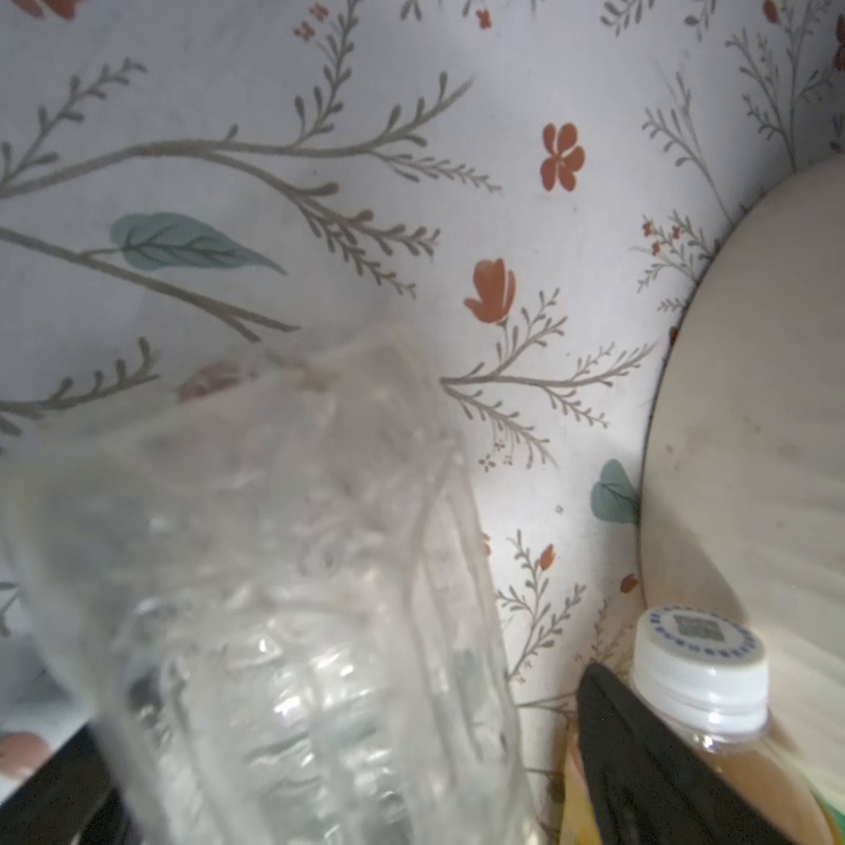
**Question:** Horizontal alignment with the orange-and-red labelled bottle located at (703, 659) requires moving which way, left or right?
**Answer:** The orange-and-red labelled bottle located at (703, 659)? right.

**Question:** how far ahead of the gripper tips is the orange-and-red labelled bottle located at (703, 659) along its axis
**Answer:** Roughly 0.019 meters.

